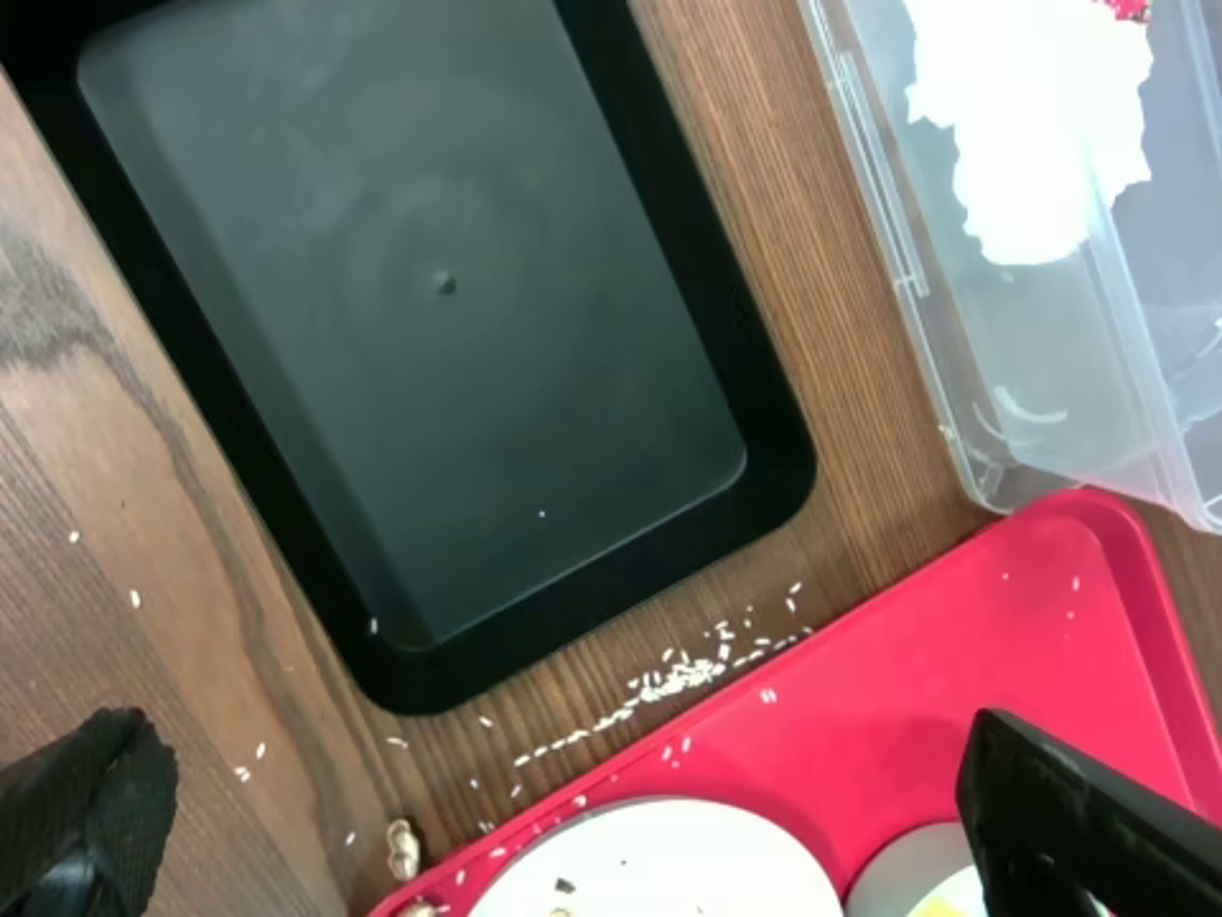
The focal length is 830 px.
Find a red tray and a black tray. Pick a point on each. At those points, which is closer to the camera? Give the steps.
Red tray: at (1032, 627), depth: about 38.7 cm
Black tray: at (388, 177), depth: about 30.3 cm
Comparison: 30.3 < 38.7
Closer: black tray
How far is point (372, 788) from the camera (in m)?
0.332
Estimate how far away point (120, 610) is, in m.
0.303
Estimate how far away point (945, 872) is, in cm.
36.0
